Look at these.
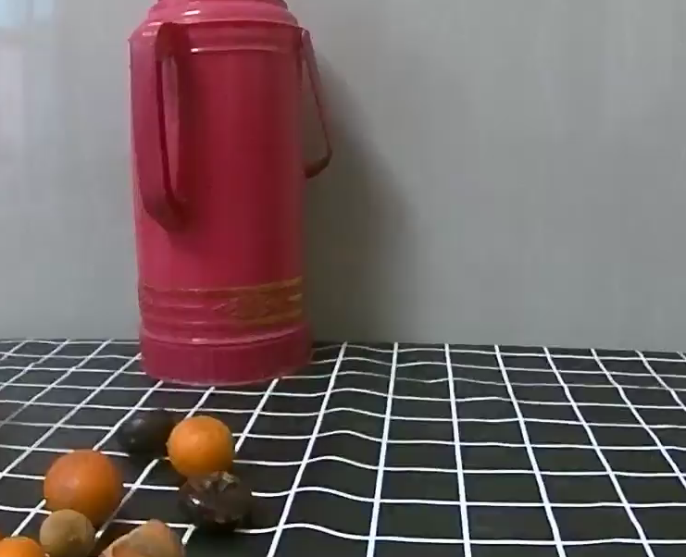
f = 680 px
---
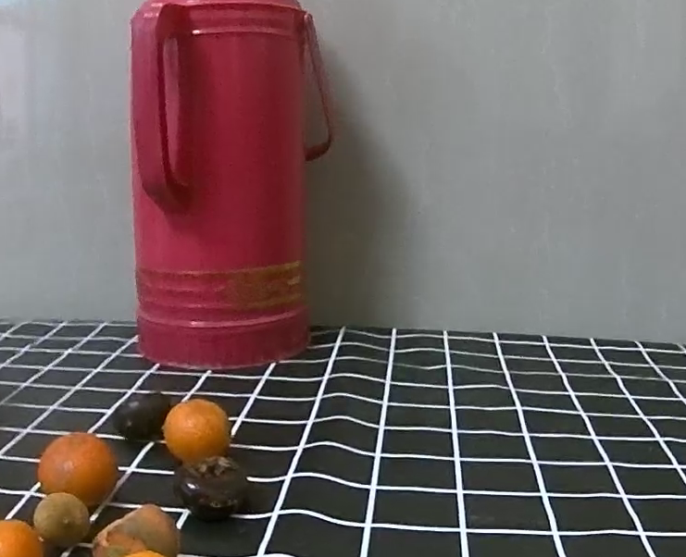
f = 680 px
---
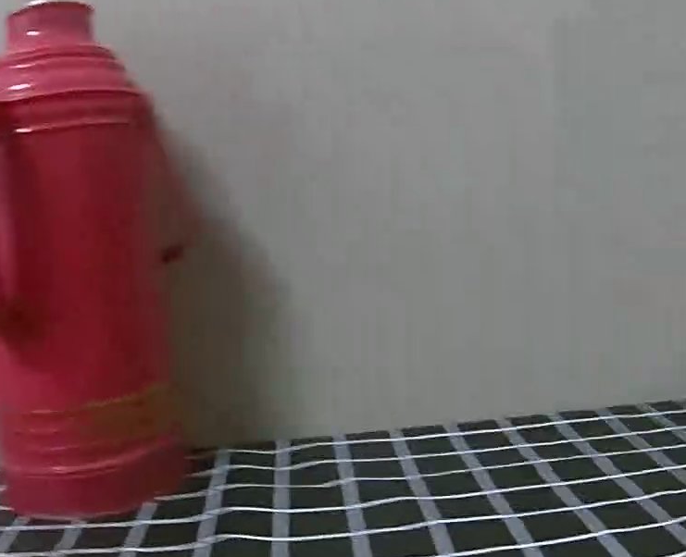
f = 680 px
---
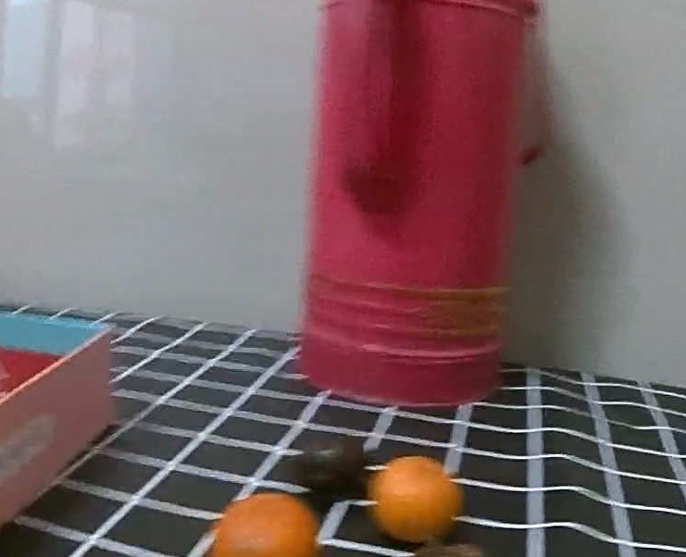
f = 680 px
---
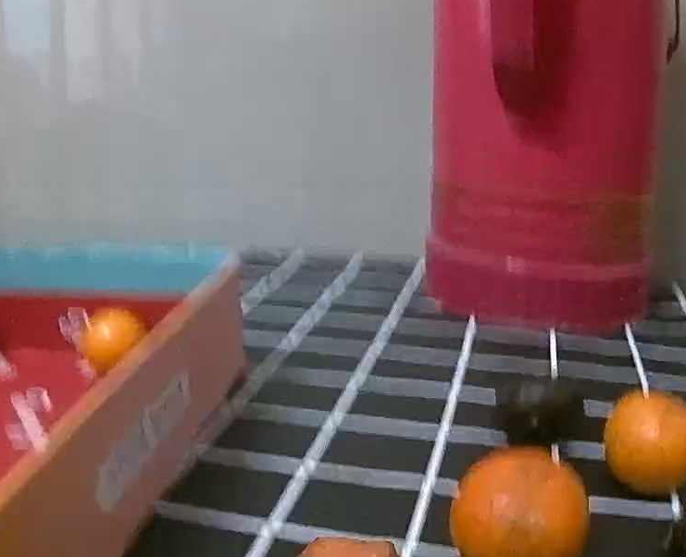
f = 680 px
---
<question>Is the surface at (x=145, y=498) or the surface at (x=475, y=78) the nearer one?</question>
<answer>the surface at (x=145, y=498)</answer>
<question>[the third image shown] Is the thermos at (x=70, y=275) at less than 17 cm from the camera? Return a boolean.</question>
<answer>false</answer>
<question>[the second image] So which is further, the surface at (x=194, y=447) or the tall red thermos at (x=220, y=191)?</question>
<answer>the tall red thermos at (x=220, y=191)</answer>
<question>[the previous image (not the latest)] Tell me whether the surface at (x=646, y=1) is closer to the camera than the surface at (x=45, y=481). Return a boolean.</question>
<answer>false</answer>
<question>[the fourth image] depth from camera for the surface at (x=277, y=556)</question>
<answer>22.6 cm</answer>
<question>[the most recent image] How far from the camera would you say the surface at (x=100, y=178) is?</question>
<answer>60.3 cm</answer>
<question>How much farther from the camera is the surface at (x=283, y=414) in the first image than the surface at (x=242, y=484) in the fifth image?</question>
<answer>23.3 cm</answer>
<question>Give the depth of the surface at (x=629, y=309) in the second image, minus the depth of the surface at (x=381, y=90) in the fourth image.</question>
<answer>24.8 cm</answer>
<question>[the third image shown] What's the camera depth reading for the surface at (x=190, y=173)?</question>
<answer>56.2 cm</answer>
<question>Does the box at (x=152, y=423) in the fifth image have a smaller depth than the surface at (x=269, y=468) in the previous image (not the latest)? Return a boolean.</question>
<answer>true</answer>
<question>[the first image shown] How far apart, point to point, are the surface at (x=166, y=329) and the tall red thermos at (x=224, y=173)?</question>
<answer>13.1 cm</answer>
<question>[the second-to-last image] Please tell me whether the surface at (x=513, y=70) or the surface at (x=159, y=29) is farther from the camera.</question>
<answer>the surface at (x=159, y=29)</answer>
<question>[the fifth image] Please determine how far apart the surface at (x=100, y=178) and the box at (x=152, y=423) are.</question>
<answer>43.8 cm</answer>
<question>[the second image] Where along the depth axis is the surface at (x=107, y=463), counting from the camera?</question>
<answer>32.3 cm</answer>
